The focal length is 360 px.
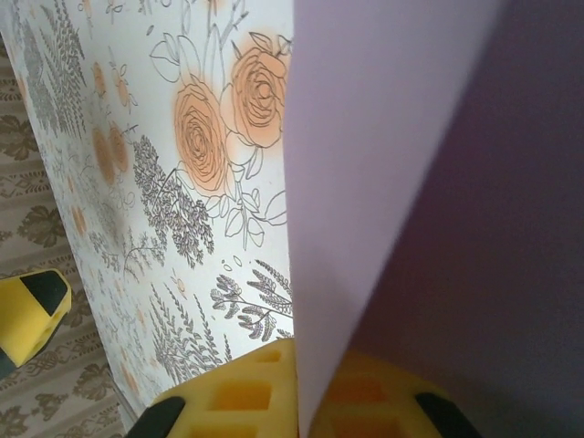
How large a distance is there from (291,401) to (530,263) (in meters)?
0.045

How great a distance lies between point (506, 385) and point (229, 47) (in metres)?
0.104

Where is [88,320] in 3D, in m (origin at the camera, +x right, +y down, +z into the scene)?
(-0.352, 0.174, 0.600)

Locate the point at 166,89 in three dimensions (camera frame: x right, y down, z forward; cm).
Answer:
(-5.1, -5.1, 14.0)

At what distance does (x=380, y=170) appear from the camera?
0.232ft

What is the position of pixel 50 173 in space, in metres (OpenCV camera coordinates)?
(-0.330, -0.061, 0.477)

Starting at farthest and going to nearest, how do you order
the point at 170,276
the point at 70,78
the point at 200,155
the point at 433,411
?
1. the point at 70,78
2. the point at 170,276
3. the point at 200,155
4. the point at 433,411

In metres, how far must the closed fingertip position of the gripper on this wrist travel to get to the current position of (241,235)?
0.048

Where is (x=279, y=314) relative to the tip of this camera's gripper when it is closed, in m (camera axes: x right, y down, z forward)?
(-0.006, -0.003, 0.027)

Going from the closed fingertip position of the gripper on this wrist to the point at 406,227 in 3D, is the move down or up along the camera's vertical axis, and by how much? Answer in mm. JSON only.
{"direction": "up", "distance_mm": 34}

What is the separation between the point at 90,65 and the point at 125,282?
0.170 m

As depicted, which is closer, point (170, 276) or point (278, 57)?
point (278, 57)

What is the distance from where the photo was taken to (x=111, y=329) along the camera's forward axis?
1.443 ft

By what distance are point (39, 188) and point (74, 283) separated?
0.531ft

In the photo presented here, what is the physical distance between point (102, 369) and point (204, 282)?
0.585 metres

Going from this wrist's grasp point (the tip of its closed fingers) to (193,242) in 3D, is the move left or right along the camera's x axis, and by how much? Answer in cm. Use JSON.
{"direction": "left", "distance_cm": 4.6}

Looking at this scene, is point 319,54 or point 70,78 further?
point 70,78

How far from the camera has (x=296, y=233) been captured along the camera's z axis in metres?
0.096

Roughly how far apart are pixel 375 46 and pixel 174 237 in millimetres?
140

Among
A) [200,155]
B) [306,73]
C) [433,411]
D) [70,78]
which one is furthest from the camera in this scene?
[70,78]

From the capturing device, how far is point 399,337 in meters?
0.076

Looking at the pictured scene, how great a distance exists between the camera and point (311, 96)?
82 mm

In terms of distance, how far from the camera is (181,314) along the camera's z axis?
0.671ft

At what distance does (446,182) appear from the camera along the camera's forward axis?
0.202 ft

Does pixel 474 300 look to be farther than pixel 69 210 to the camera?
No

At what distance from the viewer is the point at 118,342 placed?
428 millimetres

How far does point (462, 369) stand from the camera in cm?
6.9
